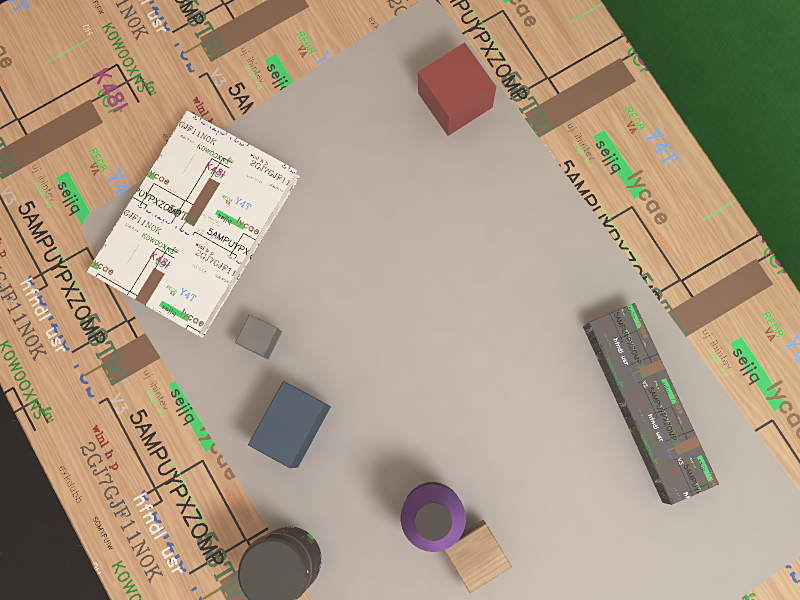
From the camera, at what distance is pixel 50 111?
3.180 feet

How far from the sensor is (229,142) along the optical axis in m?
0.936

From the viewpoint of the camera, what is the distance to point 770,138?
3.529ft

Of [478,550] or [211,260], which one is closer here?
[478,550]

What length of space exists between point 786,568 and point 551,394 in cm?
27.1

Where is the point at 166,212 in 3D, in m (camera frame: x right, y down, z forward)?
(-0.233, -0.087, 0.925)

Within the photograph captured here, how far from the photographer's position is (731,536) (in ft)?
2.883

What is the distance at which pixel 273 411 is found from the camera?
854 mm

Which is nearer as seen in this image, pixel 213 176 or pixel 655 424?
pixel 655 424

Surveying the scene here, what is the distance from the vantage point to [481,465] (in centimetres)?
89.6

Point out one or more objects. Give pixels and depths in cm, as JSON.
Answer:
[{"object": "box", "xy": [289, 425], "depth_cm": 85.2}]

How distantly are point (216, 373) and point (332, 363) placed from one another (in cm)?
11.5

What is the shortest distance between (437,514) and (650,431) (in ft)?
0.772

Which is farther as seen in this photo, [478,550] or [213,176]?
[213,176]

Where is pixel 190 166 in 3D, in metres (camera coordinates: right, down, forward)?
(-0.211, -0.134, 0.933)

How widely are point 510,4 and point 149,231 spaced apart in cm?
44.1

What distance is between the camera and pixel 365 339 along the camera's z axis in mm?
920

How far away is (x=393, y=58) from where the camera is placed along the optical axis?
3.174 feet
